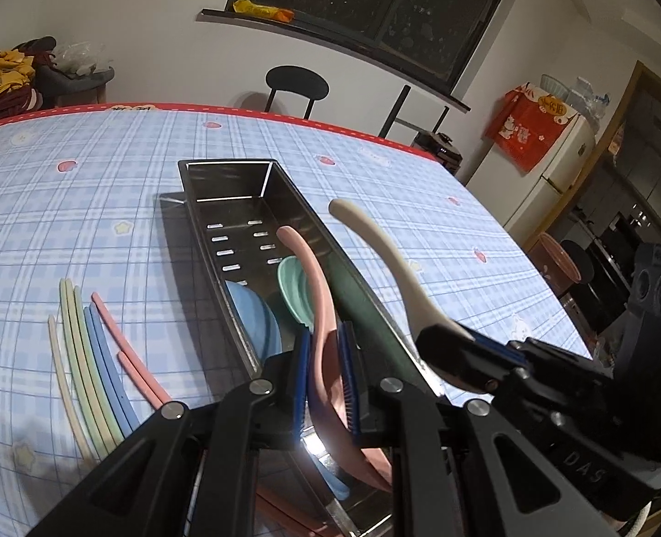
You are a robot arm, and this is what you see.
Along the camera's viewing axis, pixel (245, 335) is 12.9 cm out.
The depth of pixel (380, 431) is 6.6 cm.
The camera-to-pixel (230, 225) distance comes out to 23.3 cm.
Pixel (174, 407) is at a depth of 6.4 cm.
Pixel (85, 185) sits 19.0 cm from the camera.
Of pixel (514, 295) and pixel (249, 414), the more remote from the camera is pixel (514, 295).
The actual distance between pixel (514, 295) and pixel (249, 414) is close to 40.7 cm.
